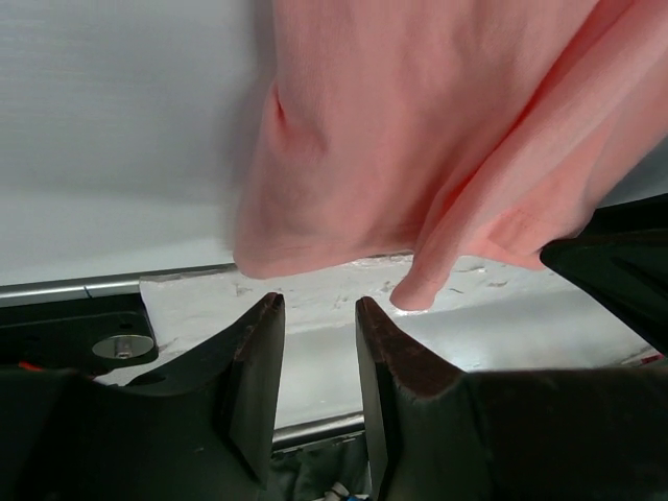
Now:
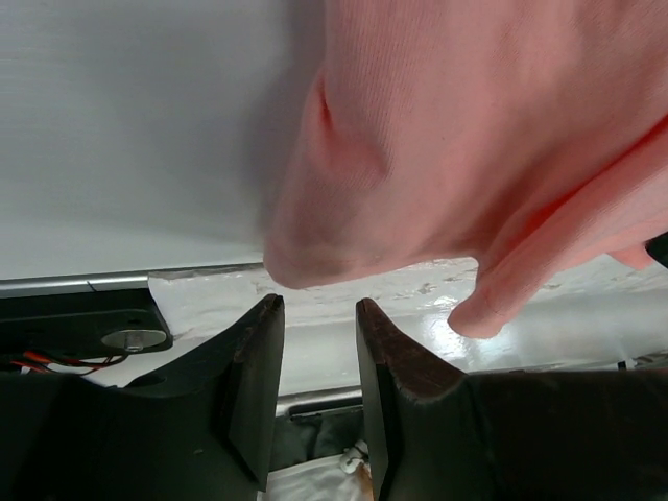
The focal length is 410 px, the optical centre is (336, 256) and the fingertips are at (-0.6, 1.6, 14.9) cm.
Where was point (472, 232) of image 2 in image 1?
[407, 222]
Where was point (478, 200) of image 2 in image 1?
[407, 192]
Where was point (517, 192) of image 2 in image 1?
[434, 183]
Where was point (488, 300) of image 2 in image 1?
[422, 271]
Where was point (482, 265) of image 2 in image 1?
[416, 250]
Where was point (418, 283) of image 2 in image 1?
[380, 281]
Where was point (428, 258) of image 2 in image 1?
[376, 251]
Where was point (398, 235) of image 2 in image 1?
[346, 221]
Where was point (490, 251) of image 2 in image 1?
[420, 236]
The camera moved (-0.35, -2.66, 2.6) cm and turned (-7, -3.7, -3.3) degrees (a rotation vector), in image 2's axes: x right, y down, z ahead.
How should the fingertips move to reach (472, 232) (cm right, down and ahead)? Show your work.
Same point in image 1: (407, 222)
Lens distortion: small
Without the rotation = (407, 222) rotated by (7, 3.7, 3.3) degrees = (440, 175)
Disparity in y = 175 - 232 = -57 px
Pixels from centre = 175 - 256 = -81 px
Depth = (focal length * move down - pixels from centre * move ahead) / disparity = (410 * (-2.66) - (-81) * 2.6) / (-57) = (-1090.6 - (-210.6)) / (-57) = -880 / (-57) = 15.4 cm
Right of the camera = (x - centre x) * depth / focal length = (472 - 336) * 15.4 / 410 = 5.1 cm
Down from the camera = (y - centre y) * depth / focal length = (232 - 256) * 15.4 / 410 = -0.9 cm
From the fingertips = (right, down, depth) - fingertips = (5.1, -0.9, 15.4) - (-0.6, 1.6, 14.9) = (5.7, -2.5, 0.5) cm
Between the fingers? no
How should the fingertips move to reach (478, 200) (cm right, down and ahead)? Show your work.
Same point in image 1: (407, 192)
Lens distortion: small
Without the rotation = (407, 192) rotated by (7, 3.7, 3.3) degrees = (442, 143)
Disparity in y = 143 - 200 = -57 px
Pixels from centre = 143 - 256 = -113 px
Depth = (focal length * move down - pixels from centre * move ahead) / disparity = (410 * (-2.66) - (-113) * 2.6) / (-57) = (-1090.6 - (-293.8)) / (-57) = -796.8 / (-57) = 14.0 cm
Right of the camera = (x - centre x) * depth / focal length = (478 - 336) * 14.0 / 410 = 4.8 cm
Down from the camera = (y - centre y) * depth / focal length = (200 - 256) * 14.0 / 410 = -1.9 cm
From the fingertips = (right, down, depth) - fingertips = (4.8, -1.9, 14.0) - (-0.6, 1.6, 14.9) = (5.4, -3.5, -0.9) cm
Between the fingers? no
